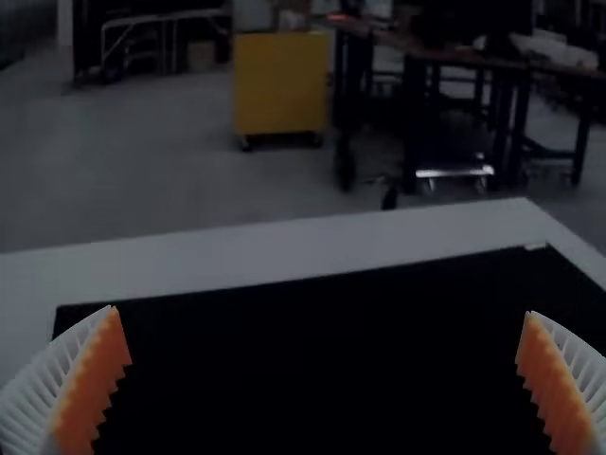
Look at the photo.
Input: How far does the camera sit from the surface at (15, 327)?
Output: About 700 mm.
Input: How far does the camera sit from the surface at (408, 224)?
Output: About 1102 mm.
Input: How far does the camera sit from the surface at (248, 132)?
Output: About 3346 mm.
